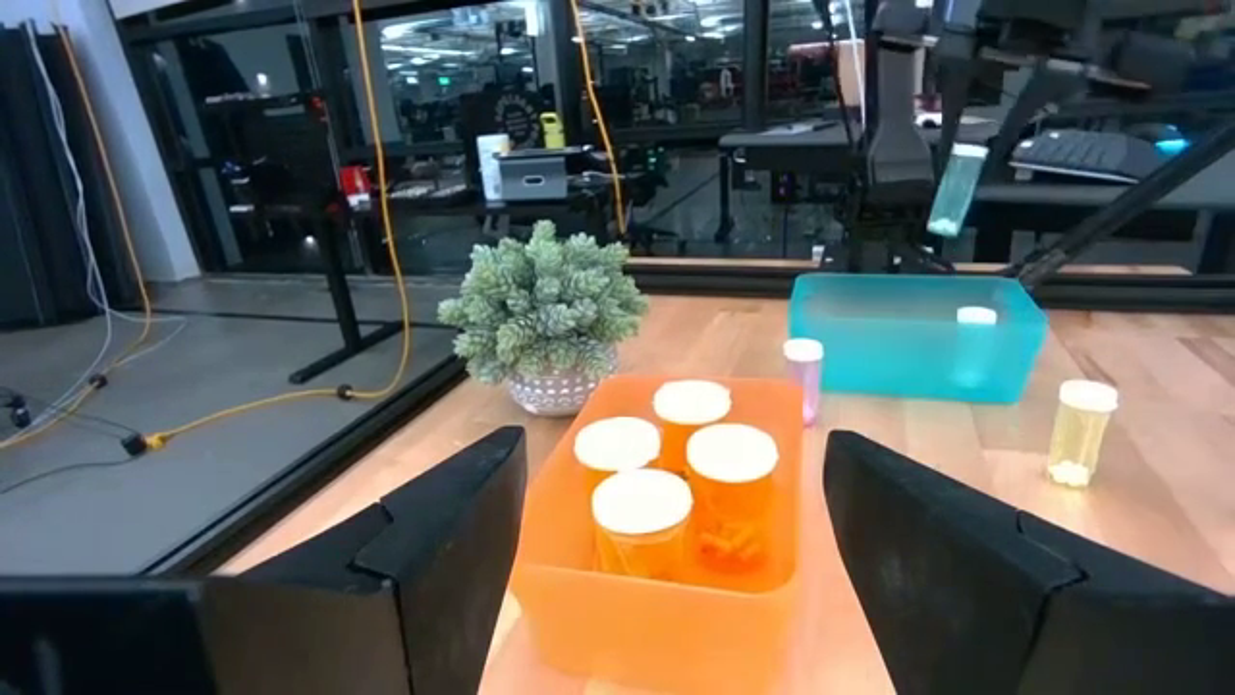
range to the orange bin	24.8 centimeters
range to the white cap at (641, 499)	28.6 centimeters
the white cap at (641, 499) span across	4.5 centimeters
